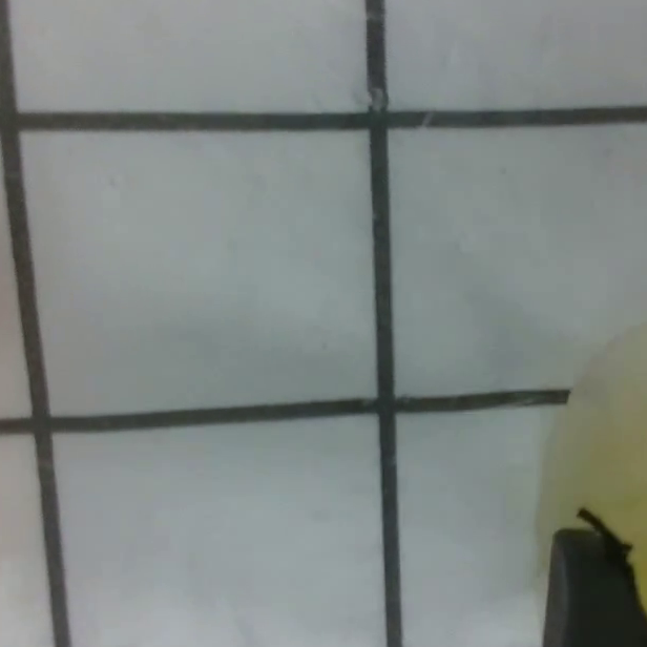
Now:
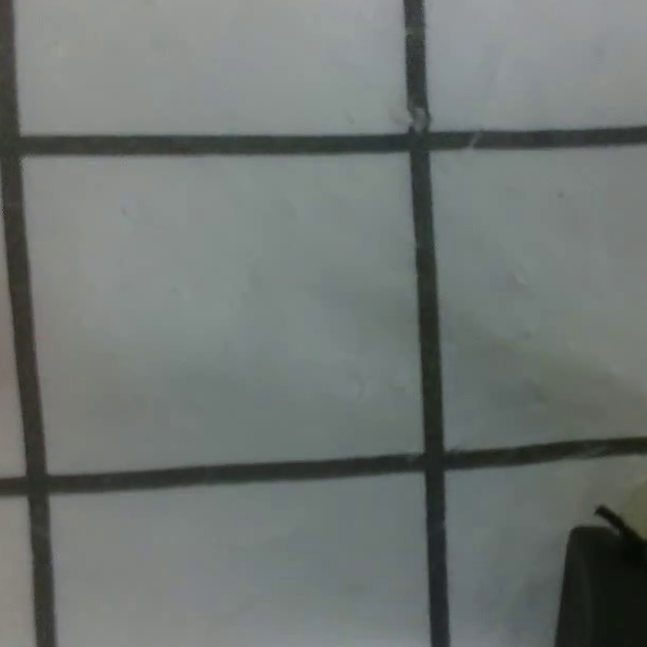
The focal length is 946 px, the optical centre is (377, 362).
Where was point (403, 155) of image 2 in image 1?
[364, 133]
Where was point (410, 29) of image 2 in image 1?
[371, 17]
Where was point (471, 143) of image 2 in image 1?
[424, 122]
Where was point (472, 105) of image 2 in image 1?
[426, 87]
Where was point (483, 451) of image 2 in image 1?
[429, 397]
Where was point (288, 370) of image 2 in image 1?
[259, 324]
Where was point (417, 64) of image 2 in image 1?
[377, 50]
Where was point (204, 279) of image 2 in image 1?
[184, 244]
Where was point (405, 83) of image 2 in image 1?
[366, 65]
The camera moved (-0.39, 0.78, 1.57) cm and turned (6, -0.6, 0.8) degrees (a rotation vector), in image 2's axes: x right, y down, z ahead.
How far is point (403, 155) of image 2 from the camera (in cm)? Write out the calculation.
Same point in image 1: (364, 133)
Lens distortion: small
Without the rotation = (364, 133) rotated by (-6, 0.6, -0.8) degrees = (372, 236)
Shift in y = 236 − 155 = 81 px
Pixels from centre = 236 − 362 = -126 px
Depth = (focal length × move down − pixels from centre × move ahead) ÷ shift = (946 × 0.78 − (-126) × 1.57) ÷ 81 = (737.88 − (-197.82)) ÷ 81 = 935.7 ÷ 81 = 11.6 cm
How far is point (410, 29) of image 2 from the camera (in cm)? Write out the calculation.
Same point in image 1: (371, 17)
Lens distortion: small
Without the rotation = (371, 17) rotated by (-6, 0.6, -0.8) degrees = (377, 126)
Shift in y = 126 − 29 = 97 px
Pixels from centre = 126 − 362 = -236 px
Depth = (focal length × move down − pixels from centre × move ahead) ÷ shift = (946 × 0.78 − (-236) × 1.57) ÷ 97 = (737.88 − (-370.52)) ÷ 97 = 1108.4 ÷ 97 = 11.4 cm
